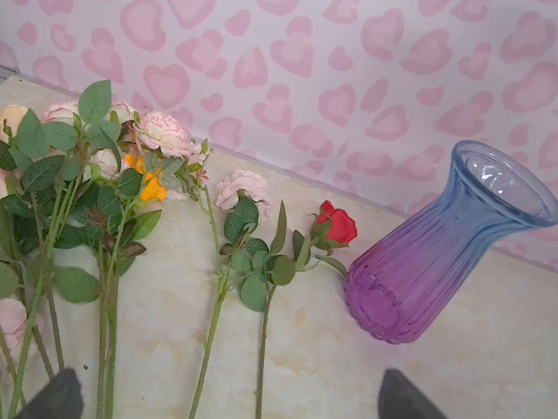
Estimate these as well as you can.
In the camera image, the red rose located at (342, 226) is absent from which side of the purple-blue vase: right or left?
right

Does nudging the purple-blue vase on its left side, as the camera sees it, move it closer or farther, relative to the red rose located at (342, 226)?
farther

